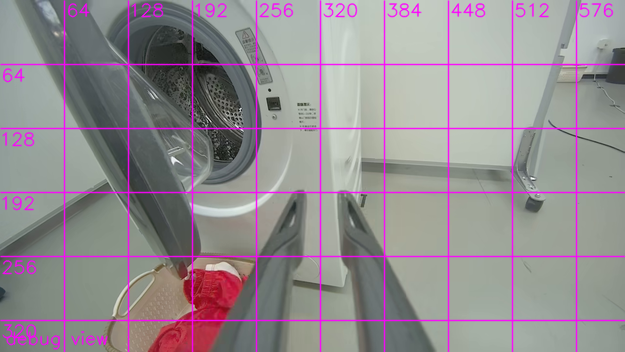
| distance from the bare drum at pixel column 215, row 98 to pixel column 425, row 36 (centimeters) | 64.0 |
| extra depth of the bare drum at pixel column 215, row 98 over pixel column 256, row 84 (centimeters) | 11.5 |
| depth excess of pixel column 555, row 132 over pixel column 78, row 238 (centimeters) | 31.9 |
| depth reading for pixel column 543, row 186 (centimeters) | 84.2 |
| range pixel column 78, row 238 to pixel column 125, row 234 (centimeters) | 19.9 |
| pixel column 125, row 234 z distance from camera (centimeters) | 86.9 |
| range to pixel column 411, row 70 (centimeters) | 77.6 |
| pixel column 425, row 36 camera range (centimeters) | 71.6 |
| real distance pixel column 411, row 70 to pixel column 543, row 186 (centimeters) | 64.3 |
